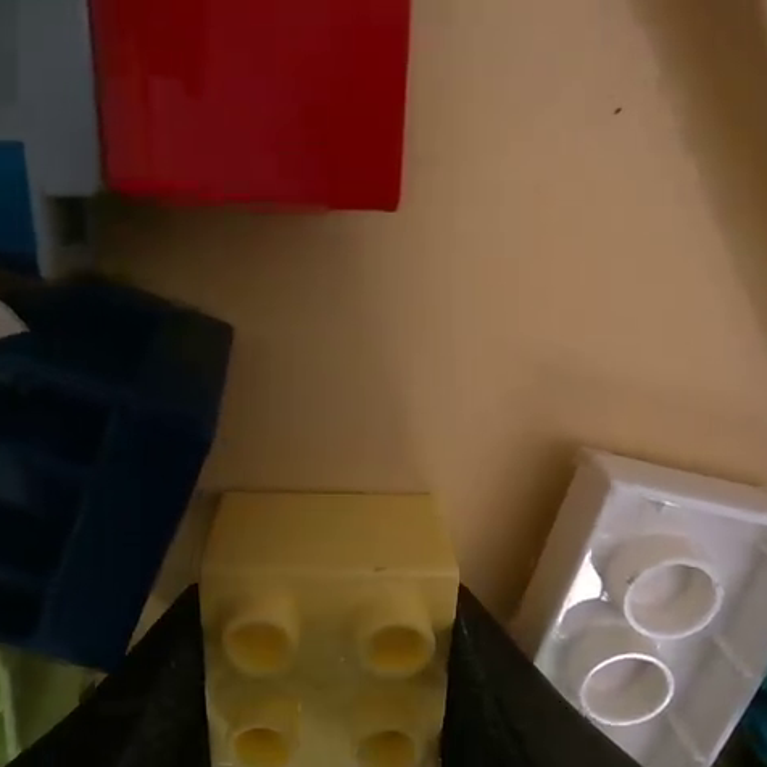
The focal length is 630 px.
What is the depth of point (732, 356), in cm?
8.5
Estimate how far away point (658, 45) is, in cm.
7.2
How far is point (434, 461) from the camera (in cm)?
9.2
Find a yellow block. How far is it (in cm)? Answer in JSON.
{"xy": [332, 540], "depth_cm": 8.2}
